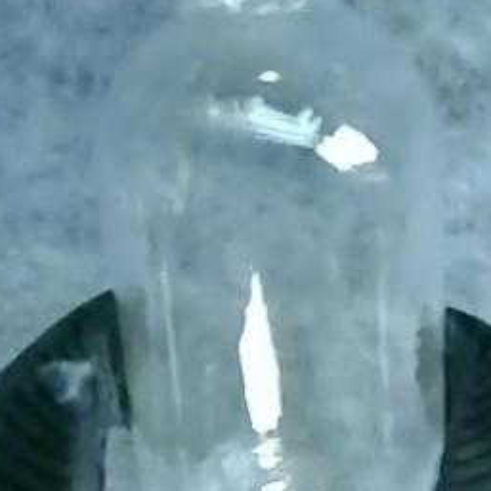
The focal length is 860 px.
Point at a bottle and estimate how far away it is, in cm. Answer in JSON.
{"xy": [272, 161], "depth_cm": 11.6}
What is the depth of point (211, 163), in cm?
11.6
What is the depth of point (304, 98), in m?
0.114
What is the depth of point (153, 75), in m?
0.116
